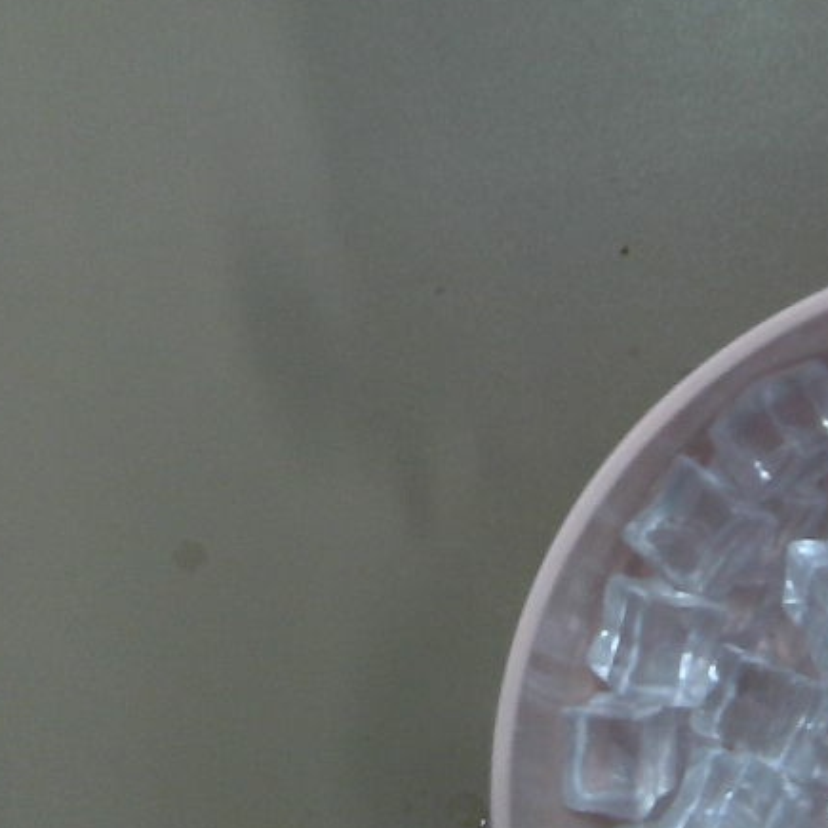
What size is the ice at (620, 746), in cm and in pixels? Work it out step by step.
True size: about 2.7 cm
Edge pixels: (620, 699), (620, 817)
Size in the image = 817 - 699 = 118 px
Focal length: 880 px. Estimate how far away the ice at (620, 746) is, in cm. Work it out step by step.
Depth = focal length * true size / size in the image = 880 * 2.7 / 118 = 20.1 cm
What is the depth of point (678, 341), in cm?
24.9
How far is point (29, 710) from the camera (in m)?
0.289
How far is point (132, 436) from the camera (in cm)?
27.7
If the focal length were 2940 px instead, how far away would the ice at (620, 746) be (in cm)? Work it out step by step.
Depth = focal length * true size / size in the image = 2940 * 2.7 / 118 = 67.3 cm
